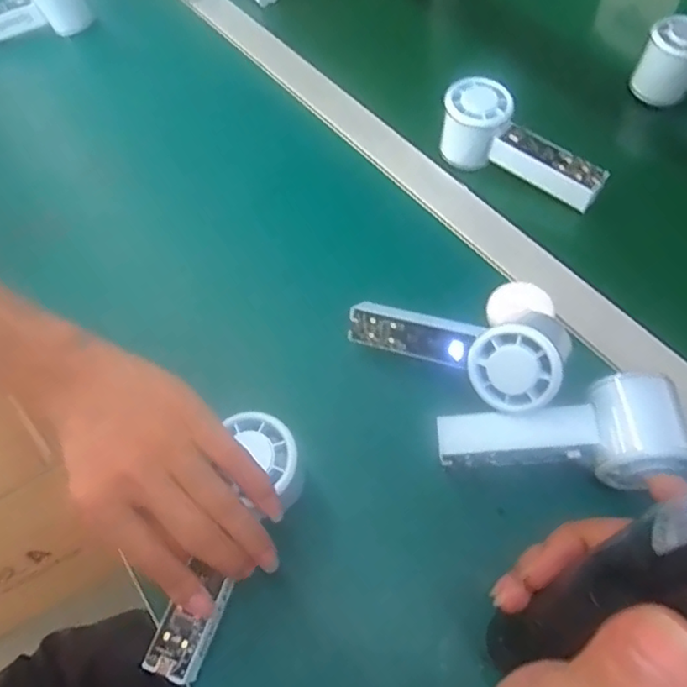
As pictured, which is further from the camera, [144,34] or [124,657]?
[144,34]

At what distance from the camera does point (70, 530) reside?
902mm

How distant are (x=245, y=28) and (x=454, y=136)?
12.07 inches

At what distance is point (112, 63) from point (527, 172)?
543 mm

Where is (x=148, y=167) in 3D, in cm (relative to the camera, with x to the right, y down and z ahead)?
(-25.2, -22.7, 77.1)

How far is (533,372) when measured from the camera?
1.212 feet

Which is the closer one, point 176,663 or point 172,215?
point 176,663

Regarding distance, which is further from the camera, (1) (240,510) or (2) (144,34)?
(2) (144,34)

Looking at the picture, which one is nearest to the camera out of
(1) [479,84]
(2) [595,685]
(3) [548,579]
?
(2) [595,685]

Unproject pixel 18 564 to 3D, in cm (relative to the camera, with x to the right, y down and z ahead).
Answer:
(-48.1, 32.7, 88.0)

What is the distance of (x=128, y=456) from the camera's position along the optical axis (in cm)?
31.2

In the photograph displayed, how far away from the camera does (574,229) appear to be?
0.566 meters

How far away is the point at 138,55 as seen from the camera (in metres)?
0.731

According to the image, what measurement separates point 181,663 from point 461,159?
0.451 metres

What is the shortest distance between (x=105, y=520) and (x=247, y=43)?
565 mm

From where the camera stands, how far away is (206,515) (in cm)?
31.4

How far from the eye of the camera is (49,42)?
2.415 ft

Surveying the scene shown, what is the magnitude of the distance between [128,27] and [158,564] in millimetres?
669

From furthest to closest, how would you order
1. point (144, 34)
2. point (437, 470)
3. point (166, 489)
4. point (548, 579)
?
point (144, 34)
point (437, 470)
point (166, 489)
point (548, 579)

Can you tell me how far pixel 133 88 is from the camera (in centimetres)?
74.5

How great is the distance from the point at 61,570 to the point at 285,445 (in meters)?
0.782

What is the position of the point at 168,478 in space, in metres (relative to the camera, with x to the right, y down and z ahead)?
(-0.091, 0.070, 0.311)

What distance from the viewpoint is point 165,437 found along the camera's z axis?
1.043ft
